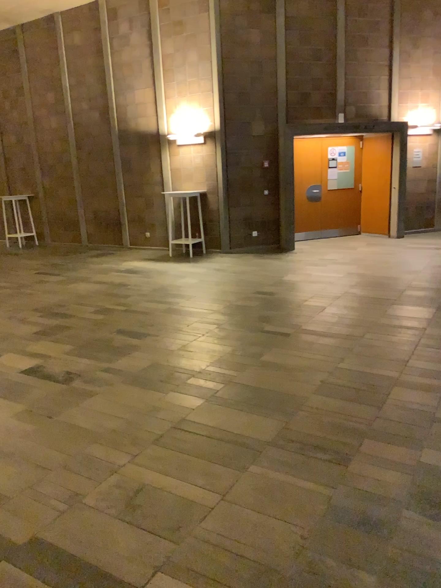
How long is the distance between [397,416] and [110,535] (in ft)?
5.93

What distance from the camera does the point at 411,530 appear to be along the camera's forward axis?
6.68 ft

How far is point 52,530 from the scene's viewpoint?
214 cm

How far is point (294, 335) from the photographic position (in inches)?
176

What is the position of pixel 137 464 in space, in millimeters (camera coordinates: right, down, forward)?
(-434, 938, 2592)

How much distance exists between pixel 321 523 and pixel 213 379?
5.33 feet

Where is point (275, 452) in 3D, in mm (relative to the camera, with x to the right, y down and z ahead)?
(304, 895, 2646)

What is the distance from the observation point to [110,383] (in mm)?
3611

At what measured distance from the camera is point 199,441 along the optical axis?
279cm

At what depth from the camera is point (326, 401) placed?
3195 mm

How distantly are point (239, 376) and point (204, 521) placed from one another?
155 centimetres

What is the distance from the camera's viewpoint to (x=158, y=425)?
2982 millimetres

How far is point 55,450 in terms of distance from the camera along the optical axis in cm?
276

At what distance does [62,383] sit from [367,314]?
2966 millimetres

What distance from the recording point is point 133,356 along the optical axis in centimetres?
414

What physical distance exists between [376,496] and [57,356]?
2.94m

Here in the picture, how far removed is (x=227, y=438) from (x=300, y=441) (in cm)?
42

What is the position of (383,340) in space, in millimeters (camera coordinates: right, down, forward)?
(1416, 453, 4211)
